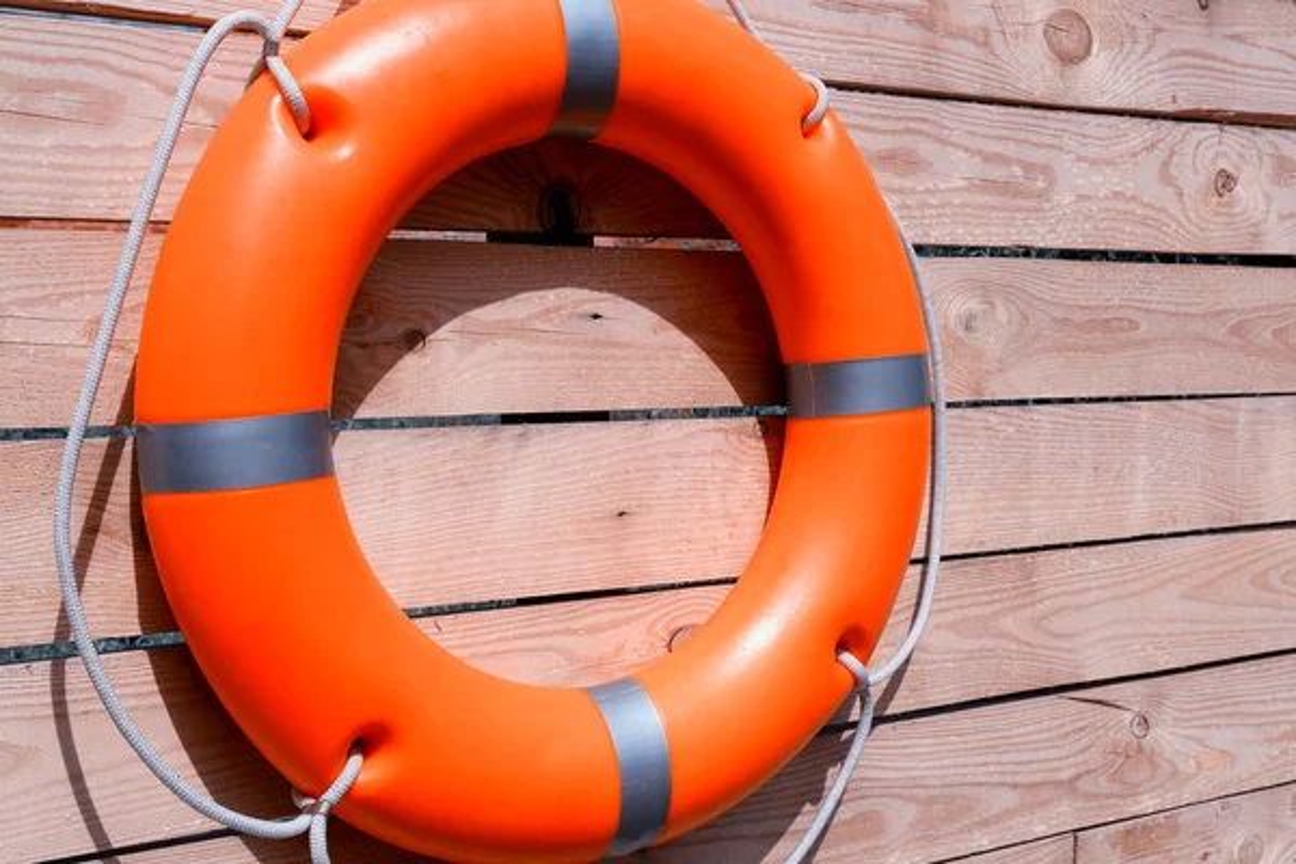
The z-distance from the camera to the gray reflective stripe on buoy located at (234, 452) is 1.4 meters.
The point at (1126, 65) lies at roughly 1.9 meters from the camera.
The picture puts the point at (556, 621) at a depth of 1.6 meters.
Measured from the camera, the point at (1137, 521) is 1.9 meters away.
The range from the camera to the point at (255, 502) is 1.4 meters.
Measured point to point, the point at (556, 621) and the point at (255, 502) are 0.3 meters apart.
